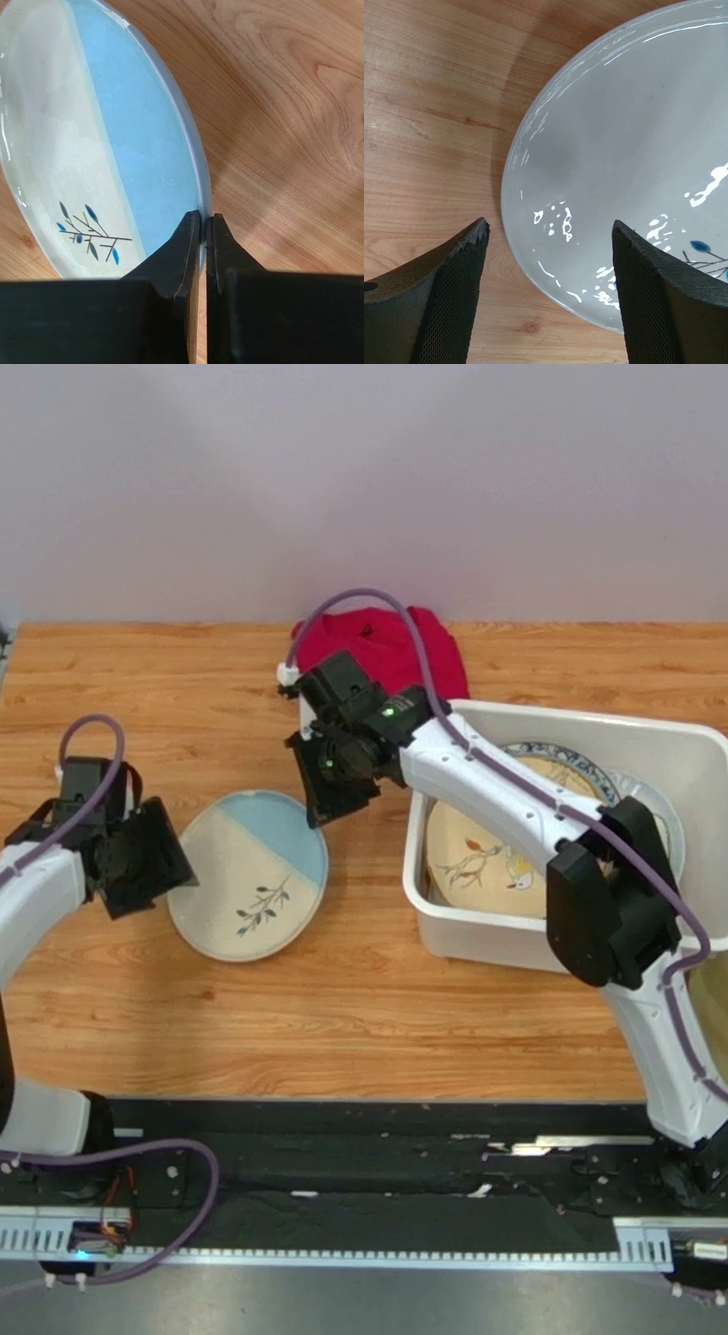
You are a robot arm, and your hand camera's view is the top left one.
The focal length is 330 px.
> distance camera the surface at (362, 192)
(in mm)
199
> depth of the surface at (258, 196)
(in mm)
223
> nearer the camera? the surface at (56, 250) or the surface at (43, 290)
surface at (43, 290)
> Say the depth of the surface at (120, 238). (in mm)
206
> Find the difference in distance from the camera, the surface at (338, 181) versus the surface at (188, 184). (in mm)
46
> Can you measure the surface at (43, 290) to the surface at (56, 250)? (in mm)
223
